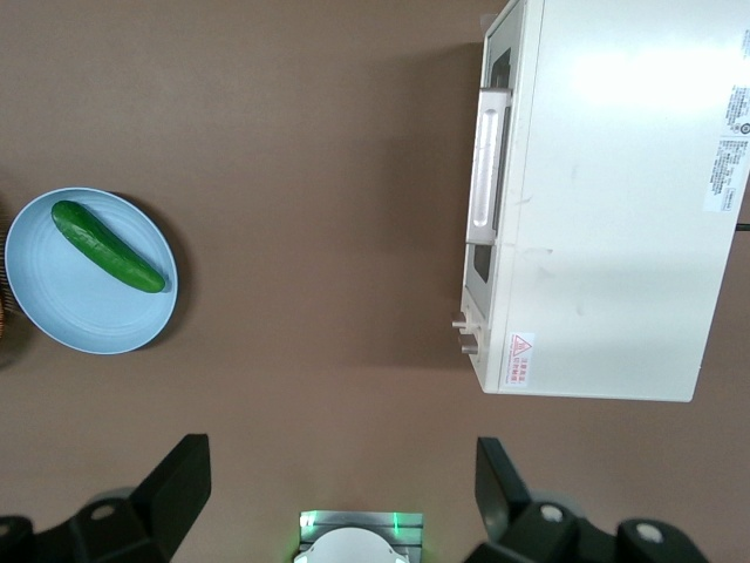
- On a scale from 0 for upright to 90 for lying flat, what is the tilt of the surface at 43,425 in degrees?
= 90
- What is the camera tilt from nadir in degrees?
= 15
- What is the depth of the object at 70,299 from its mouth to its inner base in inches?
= 0.7
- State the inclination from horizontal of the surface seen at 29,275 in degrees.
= 21
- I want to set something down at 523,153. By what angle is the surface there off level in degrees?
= 8
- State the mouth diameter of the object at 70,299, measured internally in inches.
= 8.3
